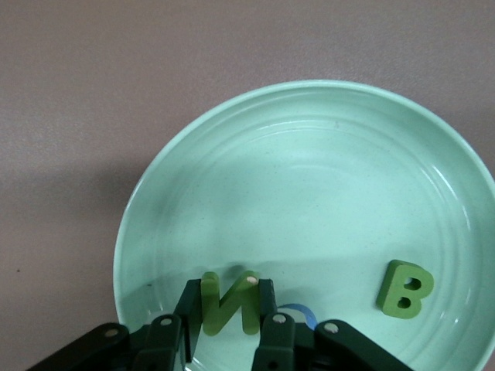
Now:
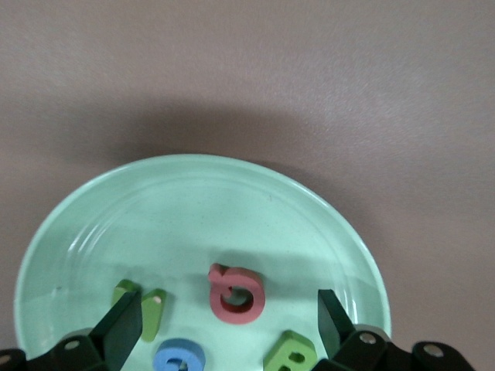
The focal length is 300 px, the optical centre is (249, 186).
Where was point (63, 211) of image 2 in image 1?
[142, 191]
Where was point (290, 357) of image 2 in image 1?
[406, 286]
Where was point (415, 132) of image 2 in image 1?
[457, 18]
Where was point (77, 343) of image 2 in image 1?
on the gripper
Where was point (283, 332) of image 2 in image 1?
[388, 264]
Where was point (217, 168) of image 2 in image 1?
[282, 102]
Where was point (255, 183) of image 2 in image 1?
[321, 110]
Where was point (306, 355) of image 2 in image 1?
[422, 279]
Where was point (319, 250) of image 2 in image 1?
[401, 162]
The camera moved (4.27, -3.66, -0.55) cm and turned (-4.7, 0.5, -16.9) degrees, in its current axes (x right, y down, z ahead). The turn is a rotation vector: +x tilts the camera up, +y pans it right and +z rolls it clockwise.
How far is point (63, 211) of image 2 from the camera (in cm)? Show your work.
Same point in image 1: (142, 191)
Lens distortion: small
Corrected for the turn = (142, 191) rotated by (4.7, -0.5, 16.9) degrees = (145, 135)
Parallax in x = 145 − 63 = 82 px
Pixels from centre = 145 − 249 = -104 px
Depth = (focal length × move right − pixels from centre × move ahead) ÷ parallax = (300 × 4.27 − (-104) × (-0.55)) ÷ 82 = (1281 − 57.2) ÷ 82 = 1223.8 ÷ 82 = 14.9 cm
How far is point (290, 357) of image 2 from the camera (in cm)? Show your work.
Same point in image 1: (406, 286)
Lens distortion: small
Corrected for the turn = (406, 286) rotated by (4.7, -0.5, 16.9) degrees = (367, 298)
Parallax in x = 367 − 290 = 77 px
Pixels from centre = 367 − 249 = 118 px
Depth = (focal length × move right − pixels from centre × move ahead) ÷ parallax = (300 × 4.27 − 118 × (-0.55)) ÷ 77 = (1281 − (-64.9)) ÷ 77 = 1345.9 ÷ 77 = 17.5 cm
